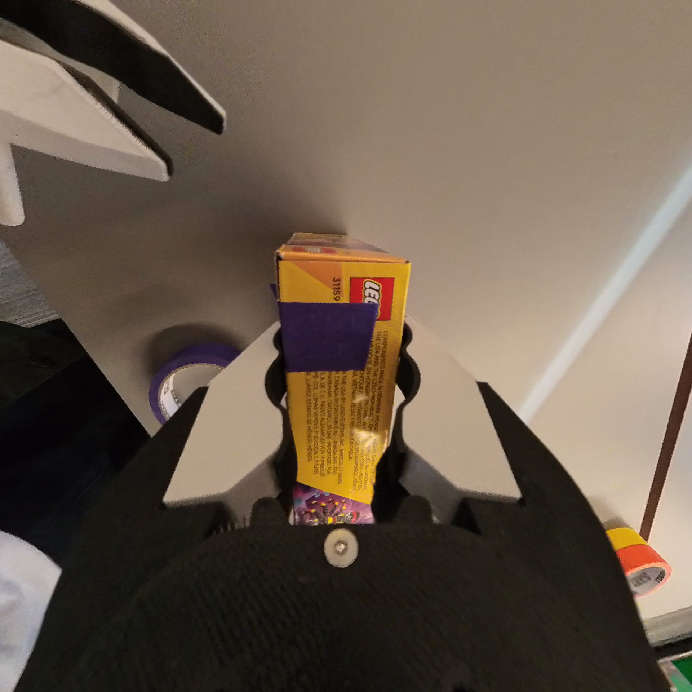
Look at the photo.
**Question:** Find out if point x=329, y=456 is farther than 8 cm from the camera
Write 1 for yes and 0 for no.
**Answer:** 1

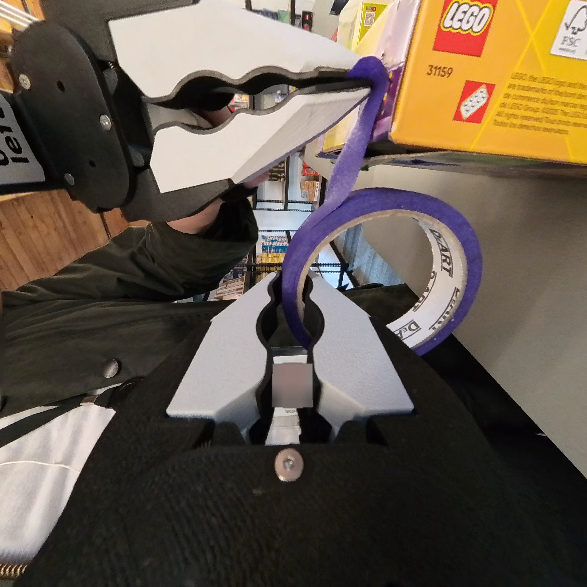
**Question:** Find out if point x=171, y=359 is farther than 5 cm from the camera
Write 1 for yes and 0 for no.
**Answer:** 1

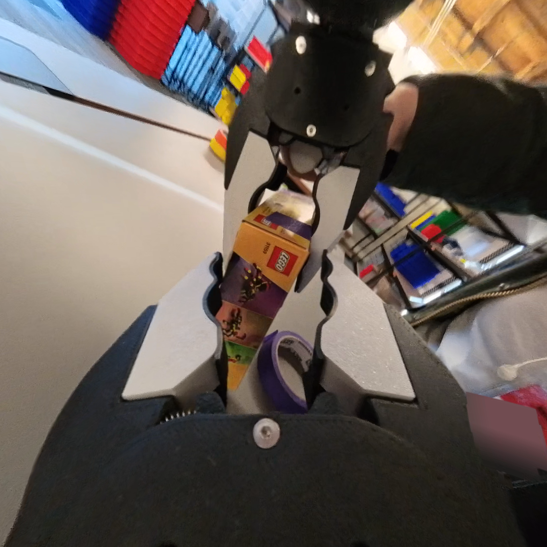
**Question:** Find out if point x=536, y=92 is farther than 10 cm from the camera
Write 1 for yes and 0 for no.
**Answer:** 1

